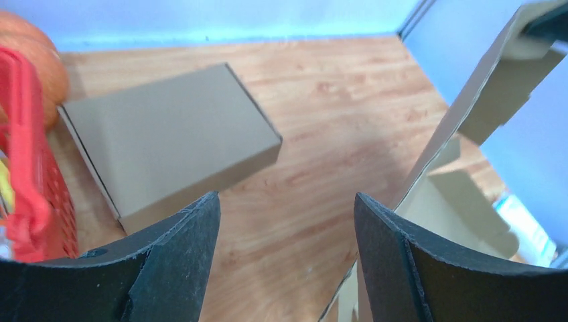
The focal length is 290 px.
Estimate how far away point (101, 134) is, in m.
0.385
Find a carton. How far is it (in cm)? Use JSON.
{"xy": [441, 201], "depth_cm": 52.7}
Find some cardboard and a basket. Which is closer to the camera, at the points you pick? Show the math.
Cardboard: pixel (174, 137), depth: about 41.8 cm
Basket: pixel (40, 221), depth: about 16.9 cm
Comparison: 16.9 < 41.8
Closer: basket
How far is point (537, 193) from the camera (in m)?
0.720
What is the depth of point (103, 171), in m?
0.365
